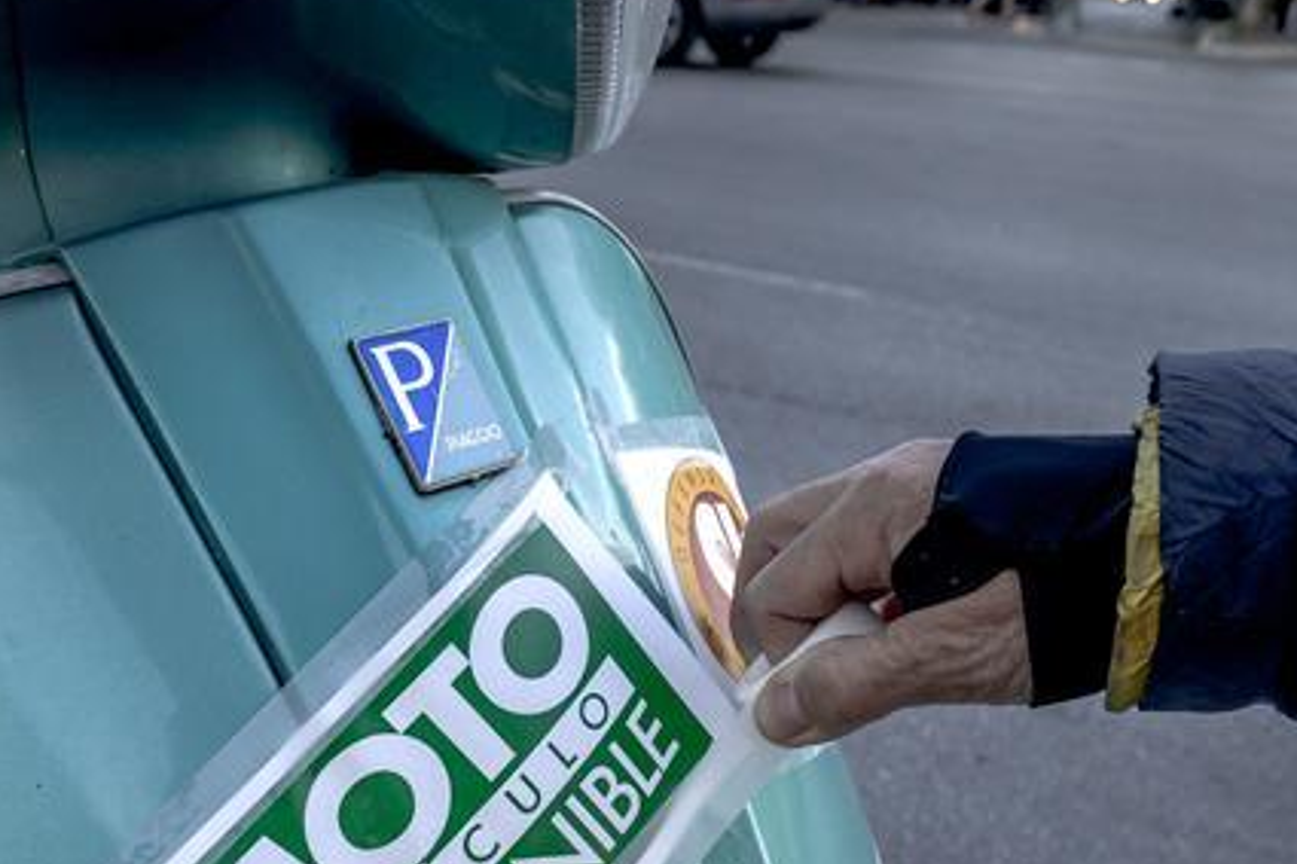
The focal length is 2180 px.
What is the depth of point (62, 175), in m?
0.868
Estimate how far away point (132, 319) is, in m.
0.840
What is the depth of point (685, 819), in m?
0.817
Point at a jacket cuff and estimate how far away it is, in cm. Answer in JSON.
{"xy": [1139, 572], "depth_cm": 79.6}
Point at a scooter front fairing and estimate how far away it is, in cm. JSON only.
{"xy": [93, 676], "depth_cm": 78.9}
